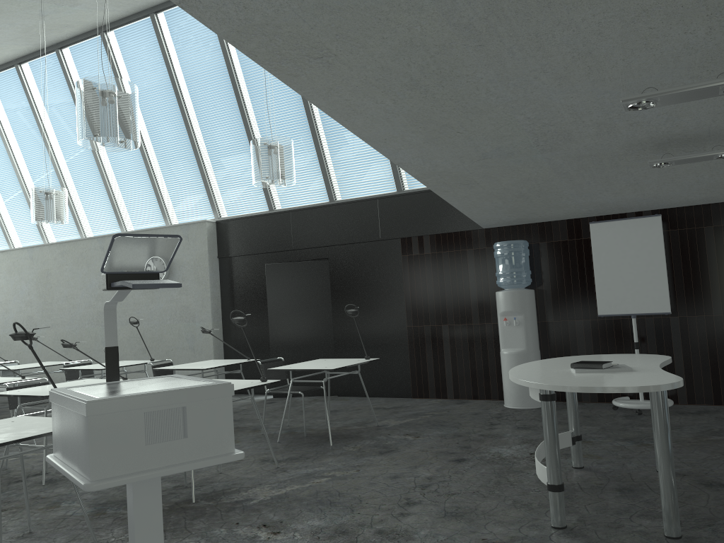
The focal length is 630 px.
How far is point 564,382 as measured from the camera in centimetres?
314

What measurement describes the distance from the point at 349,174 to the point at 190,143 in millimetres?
2558

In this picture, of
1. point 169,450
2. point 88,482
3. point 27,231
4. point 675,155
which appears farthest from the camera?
point 27,231

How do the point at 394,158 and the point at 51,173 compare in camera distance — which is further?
the point at 51,173

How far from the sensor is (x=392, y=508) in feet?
12.0

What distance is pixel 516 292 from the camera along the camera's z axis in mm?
6611

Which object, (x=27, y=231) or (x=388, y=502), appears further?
(x=27, y=231)

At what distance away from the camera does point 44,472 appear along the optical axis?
4620mm

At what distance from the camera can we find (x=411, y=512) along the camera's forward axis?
3.56 meters

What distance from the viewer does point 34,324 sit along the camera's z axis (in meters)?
10.9

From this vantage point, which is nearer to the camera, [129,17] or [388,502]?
[388,502]

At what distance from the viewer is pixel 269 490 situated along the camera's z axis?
4157 mm

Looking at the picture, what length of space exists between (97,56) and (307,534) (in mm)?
8306

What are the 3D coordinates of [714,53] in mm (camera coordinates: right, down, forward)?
(1973, -1221, 3509)

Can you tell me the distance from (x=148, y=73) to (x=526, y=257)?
594 centimetres

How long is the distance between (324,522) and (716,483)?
2348 millimetres

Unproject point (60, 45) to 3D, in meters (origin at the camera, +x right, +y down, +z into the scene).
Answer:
(-4.52, -3.38, 9.40)

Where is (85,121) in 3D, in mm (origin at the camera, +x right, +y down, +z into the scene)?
(-1622, -883, 3684)

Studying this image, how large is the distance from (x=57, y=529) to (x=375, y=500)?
1846mm

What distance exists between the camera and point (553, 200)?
244 inches

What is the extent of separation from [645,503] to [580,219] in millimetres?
3842

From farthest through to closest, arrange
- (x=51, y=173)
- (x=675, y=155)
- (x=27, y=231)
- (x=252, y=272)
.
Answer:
1. (x=27, y=231)
2. (x=51, y=173)
3. (x=252, y=272)
4. (x=675, y=155)

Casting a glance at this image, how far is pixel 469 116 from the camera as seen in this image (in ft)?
14.3
